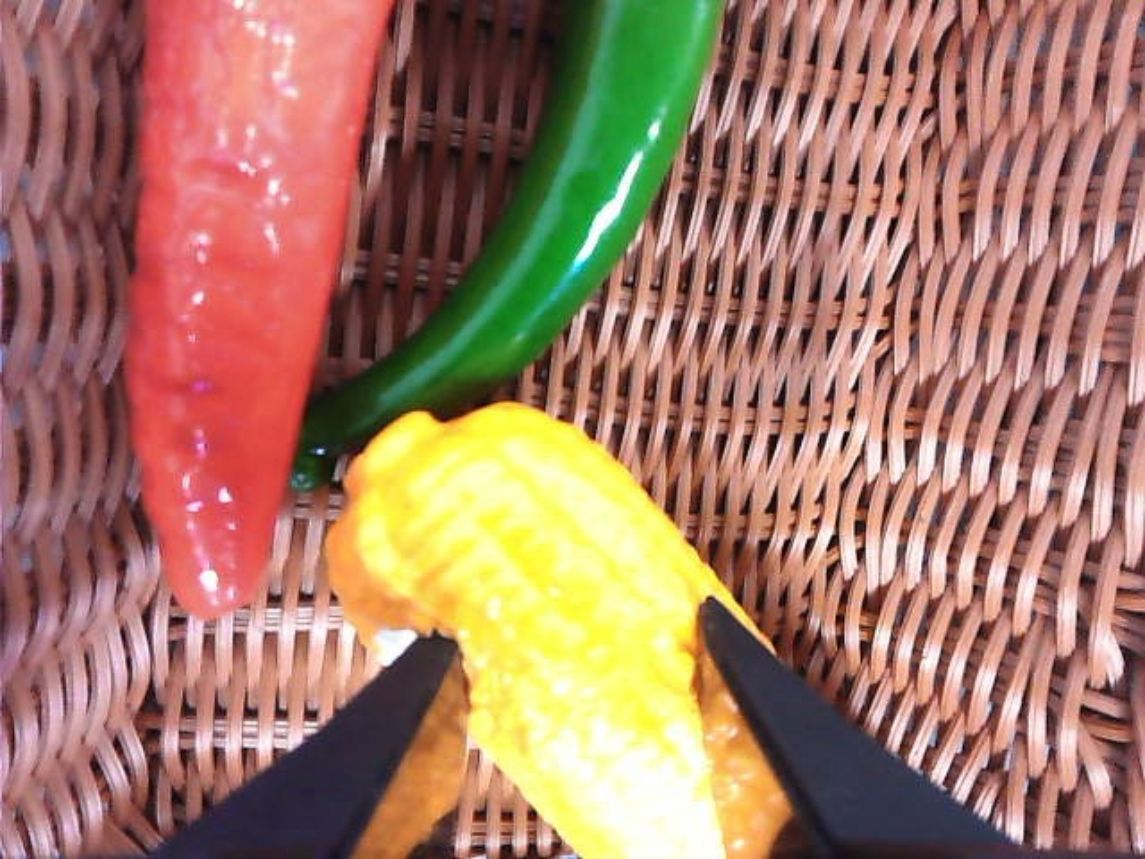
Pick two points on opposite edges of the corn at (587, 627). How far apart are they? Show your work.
Real size ≈ 4.3 cm
Endpoints: (475, 743), (681, 533)
Apparent size = √((681 - 475)² + (743 - 533)²) = 294 px
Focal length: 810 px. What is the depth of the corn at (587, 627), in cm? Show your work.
Distance from the camera = focal length × real size / apparent size = 810 × 4.3 / 294 = 11.8 cm
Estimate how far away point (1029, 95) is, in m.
0.151
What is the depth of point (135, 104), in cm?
13.6
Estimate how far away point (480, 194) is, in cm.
15.0
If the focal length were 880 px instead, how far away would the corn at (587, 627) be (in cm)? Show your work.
Distance from the camera = focal length × real size / apparent size = 880 × 4.3 / 294 = 12.9 cm
